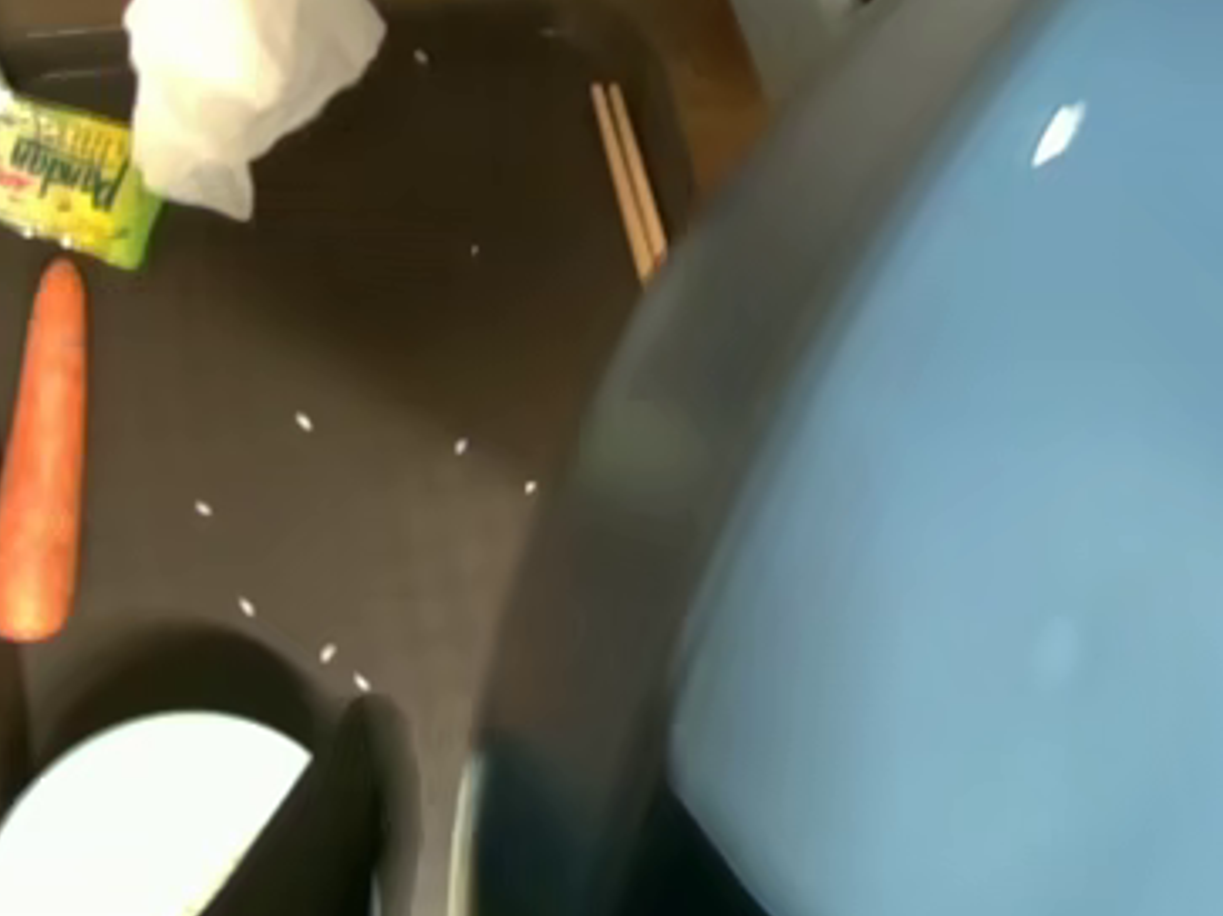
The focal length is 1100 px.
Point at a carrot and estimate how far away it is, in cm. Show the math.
Pixel: (35, 543)
Edges: (22, 641), (64, 260)
Span in pixels = √((64 - 22)² + (641 - 260)²) = 383 px
True span ≈ 13.7 cm
Depth = focal length × true span / span in pixels = 1100 × 13.7 / 383 = 39.3 cm
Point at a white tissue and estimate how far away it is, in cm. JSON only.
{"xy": [251, 42], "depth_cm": 42.9}
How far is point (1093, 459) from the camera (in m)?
0.126
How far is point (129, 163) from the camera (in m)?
0.426
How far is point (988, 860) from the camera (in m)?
0.134
